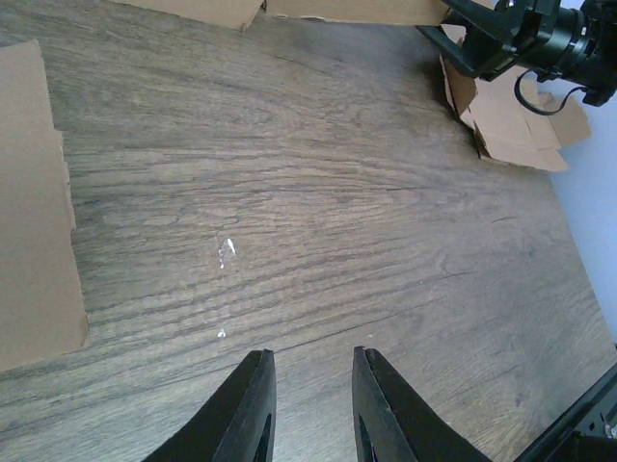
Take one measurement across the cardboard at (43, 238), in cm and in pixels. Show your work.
Physical span: about 15.7 cm
Opposite edges: (43, 66), (43, 357)
Span in the image = 357 - 66 = 291 px
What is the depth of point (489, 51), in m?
0.373
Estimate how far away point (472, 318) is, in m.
0.413
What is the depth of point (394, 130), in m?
0.438
